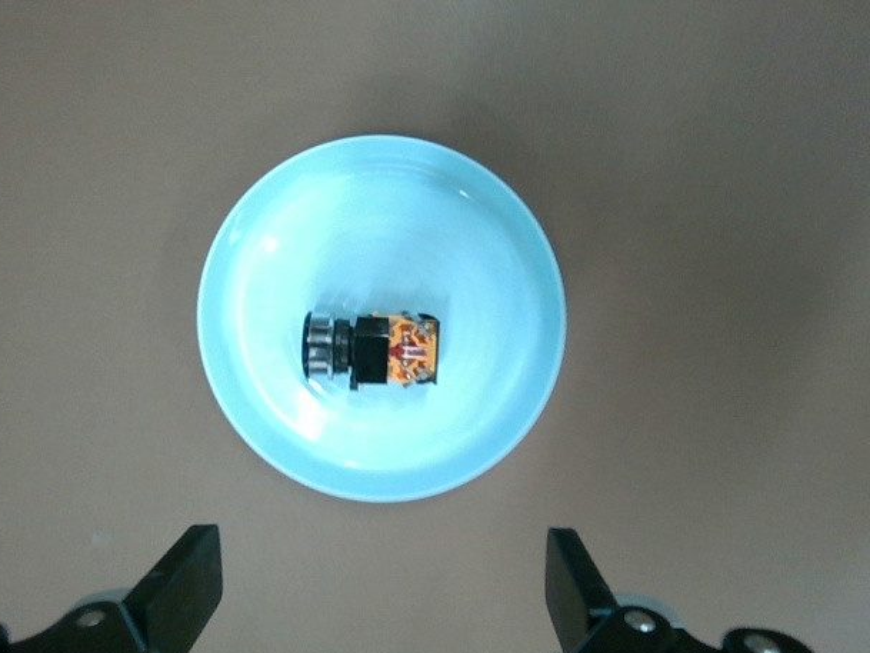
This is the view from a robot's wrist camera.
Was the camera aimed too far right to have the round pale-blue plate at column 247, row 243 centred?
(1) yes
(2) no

(1) yes

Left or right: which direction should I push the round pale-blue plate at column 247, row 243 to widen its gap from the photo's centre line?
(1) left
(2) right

(1) left

